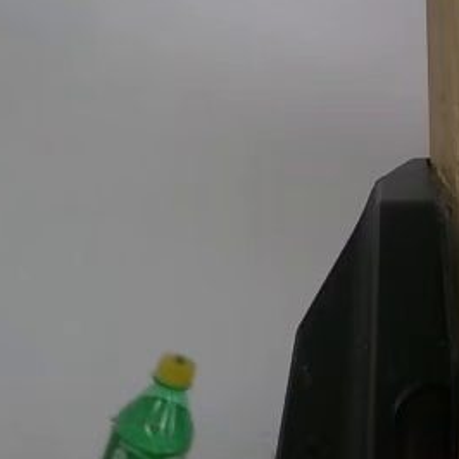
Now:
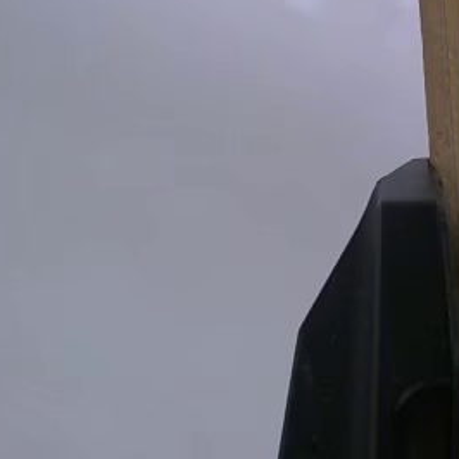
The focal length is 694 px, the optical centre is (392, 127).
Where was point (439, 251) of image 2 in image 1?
on the gripper
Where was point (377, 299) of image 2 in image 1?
on the gripper
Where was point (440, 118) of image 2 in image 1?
moved
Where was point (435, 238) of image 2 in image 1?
on the gripper
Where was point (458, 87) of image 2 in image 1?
moved
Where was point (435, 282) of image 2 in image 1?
on the gripper
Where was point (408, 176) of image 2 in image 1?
on the gripper
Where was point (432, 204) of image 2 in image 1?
on the gripper
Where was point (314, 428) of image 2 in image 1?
on the gripper
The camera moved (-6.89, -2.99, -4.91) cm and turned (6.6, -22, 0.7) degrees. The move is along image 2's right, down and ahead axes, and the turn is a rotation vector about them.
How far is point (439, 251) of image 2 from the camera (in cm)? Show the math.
Same point in image 1: it moves with the camera, so can't triangulate
Depth by eye: about 7.1 cm
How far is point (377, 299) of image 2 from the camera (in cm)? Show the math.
Same point in image 1: it moves with the camera, so can't triangulate
Depth by eye: about 6.6 cm
